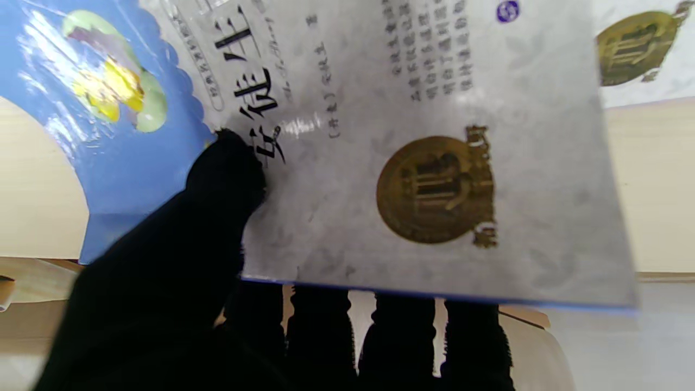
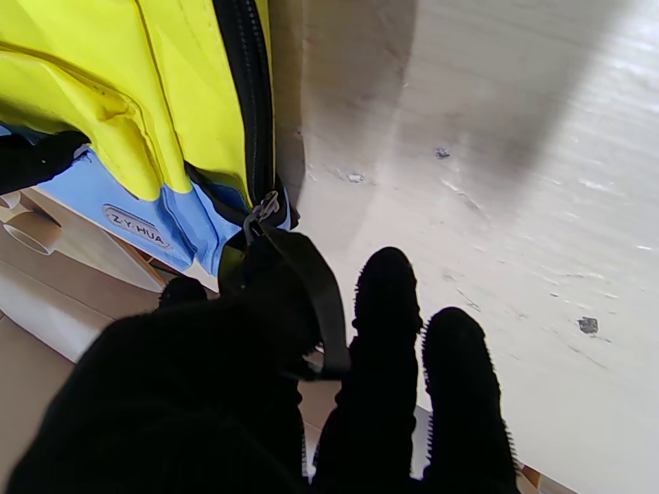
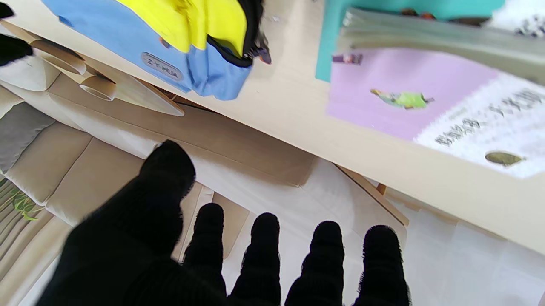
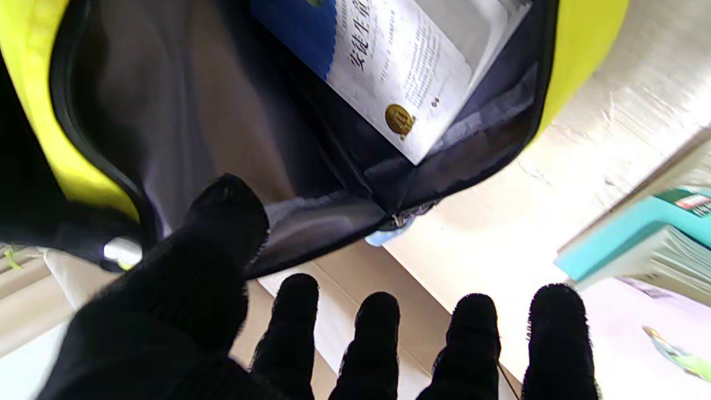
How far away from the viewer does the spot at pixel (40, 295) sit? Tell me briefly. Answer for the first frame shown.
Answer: Looks like 49.8 centimetres.
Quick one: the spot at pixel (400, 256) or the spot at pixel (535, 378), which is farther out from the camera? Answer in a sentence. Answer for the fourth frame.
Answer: The spot at pixel (400, 256) is further away.
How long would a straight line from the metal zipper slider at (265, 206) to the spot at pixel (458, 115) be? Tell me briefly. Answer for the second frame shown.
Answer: About 9.3 centimetres.
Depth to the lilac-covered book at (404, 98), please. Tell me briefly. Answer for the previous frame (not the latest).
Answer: Roughly 20.8 centimetres from the viewpoint.
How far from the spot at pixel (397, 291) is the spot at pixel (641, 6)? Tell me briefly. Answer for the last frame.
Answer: 46.9 centimetres
